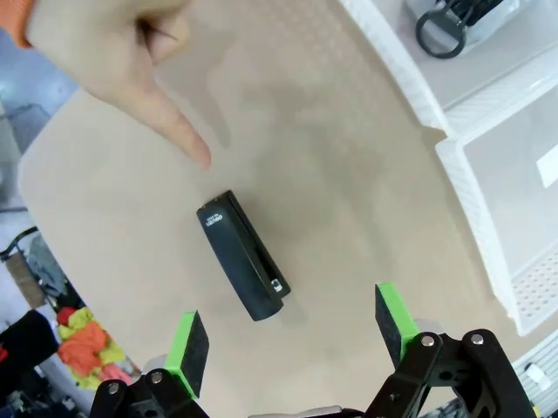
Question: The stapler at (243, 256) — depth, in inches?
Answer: 10.0

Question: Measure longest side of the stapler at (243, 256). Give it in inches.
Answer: 4.3

